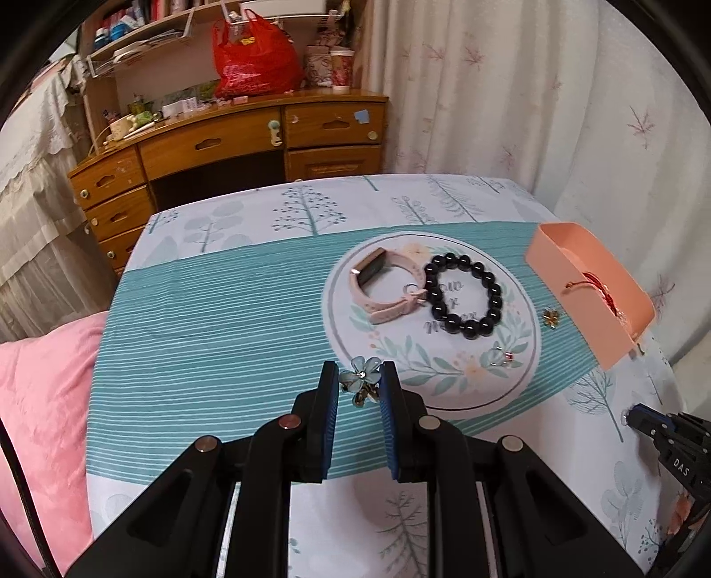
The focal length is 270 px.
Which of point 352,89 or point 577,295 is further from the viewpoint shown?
point 352,89

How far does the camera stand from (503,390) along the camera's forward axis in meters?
0.176

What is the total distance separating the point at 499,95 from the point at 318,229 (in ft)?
1.731

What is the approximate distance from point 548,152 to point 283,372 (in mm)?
583

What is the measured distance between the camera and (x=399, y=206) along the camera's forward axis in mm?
331

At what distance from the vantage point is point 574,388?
0.172 meters

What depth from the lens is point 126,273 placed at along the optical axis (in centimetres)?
24.0

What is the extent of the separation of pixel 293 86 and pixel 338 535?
45.77 inches

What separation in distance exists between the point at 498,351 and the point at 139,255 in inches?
15.83

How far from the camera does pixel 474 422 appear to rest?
16.1 centimetres

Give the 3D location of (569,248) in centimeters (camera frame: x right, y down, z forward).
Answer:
(31.0, -7.6, 29.9)

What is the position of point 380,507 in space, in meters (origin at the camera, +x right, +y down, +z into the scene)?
(0.016, 0.120, 0.126)

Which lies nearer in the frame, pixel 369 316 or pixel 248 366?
pixel 248 366

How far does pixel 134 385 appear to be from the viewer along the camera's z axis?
161 mm

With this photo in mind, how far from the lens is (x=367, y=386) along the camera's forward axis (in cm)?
12.3

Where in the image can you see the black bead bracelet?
(465,294)

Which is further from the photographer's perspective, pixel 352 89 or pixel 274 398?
pixel 352 89

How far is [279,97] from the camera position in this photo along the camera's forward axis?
0.671 m

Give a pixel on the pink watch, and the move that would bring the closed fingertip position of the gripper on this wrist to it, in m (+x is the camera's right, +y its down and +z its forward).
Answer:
(387,285), offset (0.030, -0.049, 0.109)
